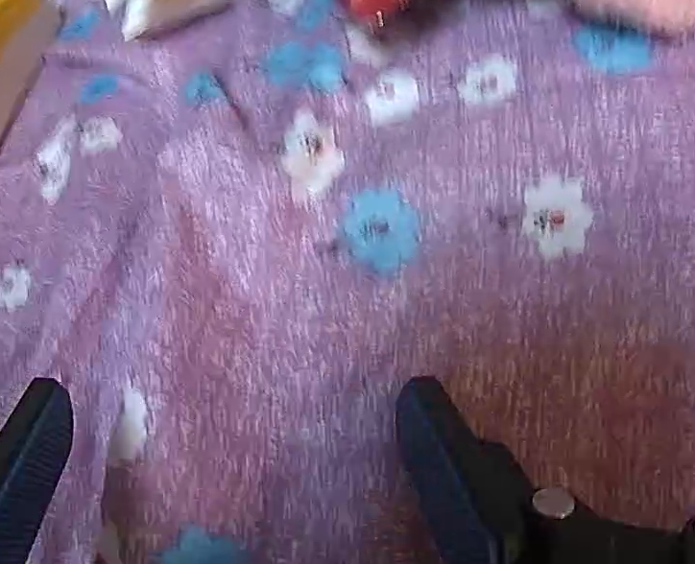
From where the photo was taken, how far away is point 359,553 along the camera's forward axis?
11.5cm

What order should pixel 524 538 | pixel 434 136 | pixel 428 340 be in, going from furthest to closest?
pixel 434 136 > pixel 428 340 > pixel 524 538

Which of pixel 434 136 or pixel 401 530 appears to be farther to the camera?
pixel 434 136

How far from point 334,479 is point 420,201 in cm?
7.1

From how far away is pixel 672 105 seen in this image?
0.135m

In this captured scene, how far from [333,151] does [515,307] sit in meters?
0.070

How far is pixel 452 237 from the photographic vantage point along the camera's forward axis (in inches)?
5.62

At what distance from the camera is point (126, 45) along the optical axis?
239 mm

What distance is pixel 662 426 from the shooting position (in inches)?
4.14

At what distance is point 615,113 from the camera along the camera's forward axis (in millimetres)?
141

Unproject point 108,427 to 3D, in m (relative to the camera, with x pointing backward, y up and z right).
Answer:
(-0.143, -0.039, -0.061)

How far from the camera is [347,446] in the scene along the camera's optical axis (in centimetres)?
12.7

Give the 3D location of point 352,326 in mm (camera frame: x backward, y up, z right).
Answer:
(-141, -11, 1)

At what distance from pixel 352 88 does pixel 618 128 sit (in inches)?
3.20

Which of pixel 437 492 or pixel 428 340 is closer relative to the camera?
pixel 437 492

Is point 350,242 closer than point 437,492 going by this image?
No

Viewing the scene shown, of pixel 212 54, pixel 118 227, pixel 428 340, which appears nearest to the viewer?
pixel 428 340

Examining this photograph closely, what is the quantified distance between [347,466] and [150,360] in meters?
0.061

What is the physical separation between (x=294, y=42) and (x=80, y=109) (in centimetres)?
10.4

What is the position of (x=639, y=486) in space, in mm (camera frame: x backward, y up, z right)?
(-102, -40, 59)

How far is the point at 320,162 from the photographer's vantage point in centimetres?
16.6

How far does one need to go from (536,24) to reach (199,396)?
14.4 centimetres

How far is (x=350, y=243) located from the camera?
152 mm
